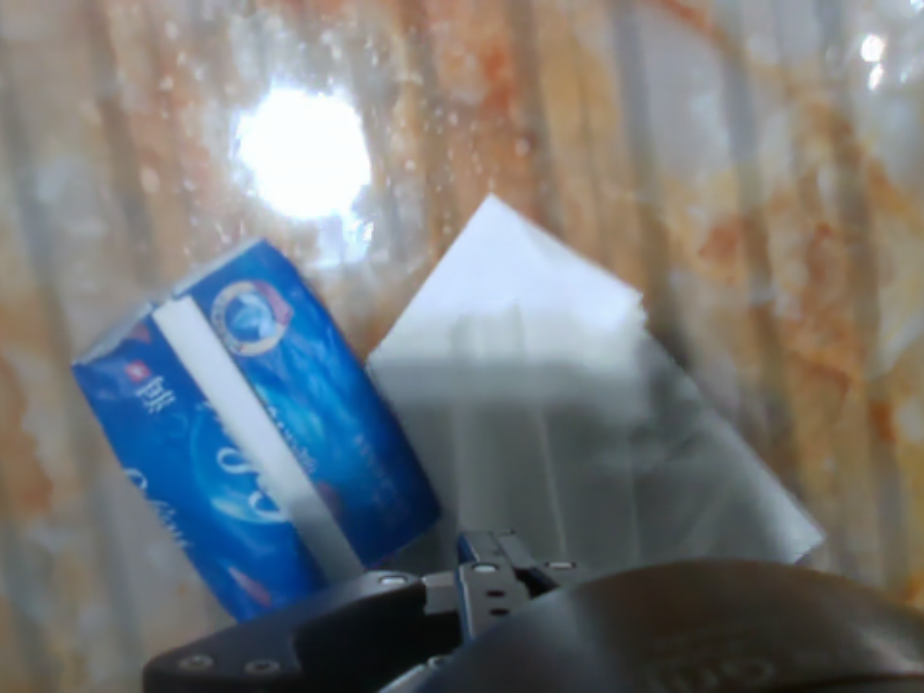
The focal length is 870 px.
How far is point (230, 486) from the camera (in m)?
0.353
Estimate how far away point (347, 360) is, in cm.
36.0
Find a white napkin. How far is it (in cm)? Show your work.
Pixel: (578, 451)
Endpoints: (439, 535), (668, 360)
Span in the image = √((668 - 439)² + (535 - 360)²) = 288 px
Physical span ≈ 13.2 cm
Depth = focal length × physical span / span in the image = 870 × 13.2 / 288 = 39.9 cm
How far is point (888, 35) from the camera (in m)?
0.384
